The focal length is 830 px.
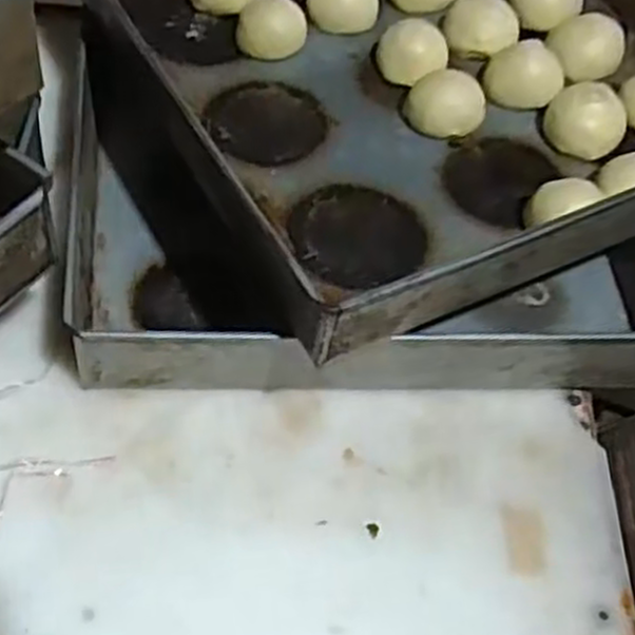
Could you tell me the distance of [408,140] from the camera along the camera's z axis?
0.63 metres

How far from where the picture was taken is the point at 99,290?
0.60 meters

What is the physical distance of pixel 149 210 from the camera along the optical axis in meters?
0.64

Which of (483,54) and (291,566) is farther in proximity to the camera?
(483,54)

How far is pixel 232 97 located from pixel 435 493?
0.32 m

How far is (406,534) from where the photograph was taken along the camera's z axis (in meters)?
0.52

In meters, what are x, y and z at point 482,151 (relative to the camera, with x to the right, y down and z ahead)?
(0.113, -0.113, 0.630)

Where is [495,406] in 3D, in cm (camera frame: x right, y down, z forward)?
(12.0, 6.4, 58.9)

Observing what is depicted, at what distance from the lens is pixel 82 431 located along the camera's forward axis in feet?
1.73

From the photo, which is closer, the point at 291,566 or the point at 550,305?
the point at 291,566

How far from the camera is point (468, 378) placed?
1.897 ft

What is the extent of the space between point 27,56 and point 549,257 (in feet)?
1.07

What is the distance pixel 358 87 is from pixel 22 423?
0.35 meters

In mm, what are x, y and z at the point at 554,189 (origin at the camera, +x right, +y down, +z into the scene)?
(150, -79, 581)

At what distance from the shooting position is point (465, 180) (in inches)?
24.10

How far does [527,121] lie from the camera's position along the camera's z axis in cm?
65.3

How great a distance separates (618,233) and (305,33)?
276mm

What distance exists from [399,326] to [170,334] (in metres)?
0.14

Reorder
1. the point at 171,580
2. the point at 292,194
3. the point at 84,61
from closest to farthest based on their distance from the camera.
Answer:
the point at 171,580
the point at 292,194
the point at 84,61

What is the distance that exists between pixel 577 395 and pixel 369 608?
225 mm

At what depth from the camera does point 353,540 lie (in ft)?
1.69

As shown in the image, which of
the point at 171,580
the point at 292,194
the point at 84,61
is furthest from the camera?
the point at 84,61
